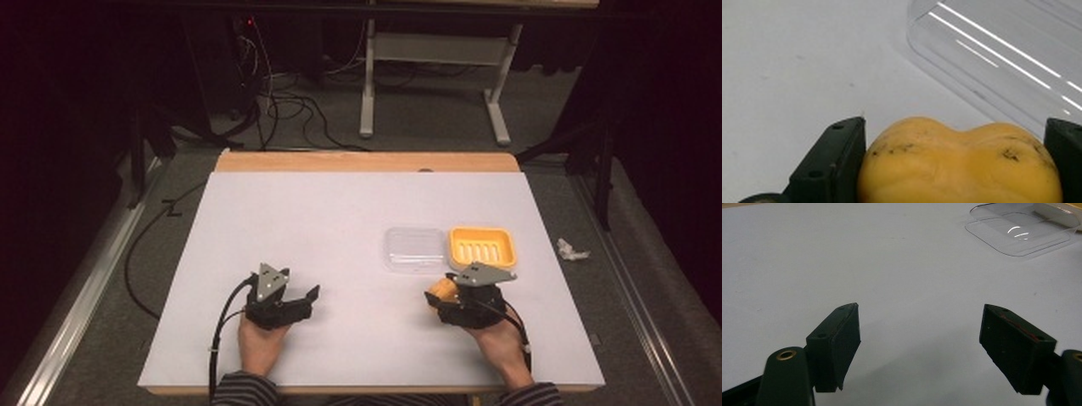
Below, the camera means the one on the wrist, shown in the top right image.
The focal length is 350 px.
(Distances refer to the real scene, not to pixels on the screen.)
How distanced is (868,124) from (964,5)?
0.108 meters

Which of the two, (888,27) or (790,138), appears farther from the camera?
(888,27)

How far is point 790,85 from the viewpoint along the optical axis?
0.624 feet

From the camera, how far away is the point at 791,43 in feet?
0.685

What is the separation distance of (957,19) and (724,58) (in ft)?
0.452

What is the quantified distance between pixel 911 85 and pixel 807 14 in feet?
0.279

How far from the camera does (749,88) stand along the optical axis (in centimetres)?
18.9

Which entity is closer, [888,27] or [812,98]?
[812,98]

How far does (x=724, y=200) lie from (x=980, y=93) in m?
0.132

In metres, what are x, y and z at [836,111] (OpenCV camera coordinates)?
(-0.033, 0.005, 0.179)

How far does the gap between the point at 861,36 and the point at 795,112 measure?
0.063 meters

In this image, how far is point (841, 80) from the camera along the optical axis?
0.629 ft

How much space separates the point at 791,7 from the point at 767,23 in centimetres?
1.9

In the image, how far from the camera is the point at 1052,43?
0.207 meters

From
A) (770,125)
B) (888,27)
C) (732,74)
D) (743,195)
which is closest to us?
(743,195)

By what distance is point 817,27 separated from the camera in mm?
217

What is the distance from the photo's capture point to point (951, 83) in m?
0.189

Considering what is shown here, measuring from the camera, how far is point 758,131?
17.3cm

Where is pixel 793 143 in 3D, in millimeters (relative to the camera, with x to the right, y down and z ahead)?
(-52, 20, 168)

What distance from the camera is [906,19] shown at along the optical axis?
0.724 ft

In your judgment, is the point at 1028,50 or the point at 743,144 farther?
the point at 1028,50

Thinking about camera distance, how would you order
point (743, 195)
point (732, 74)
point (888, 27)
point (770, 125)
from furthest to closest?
point (888, 27) > point (732, 74) > point (770, 125) > point (743, 195)

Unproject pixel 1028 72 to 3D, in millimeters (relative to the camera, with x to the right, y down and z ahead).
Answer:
(71, -16, 193)
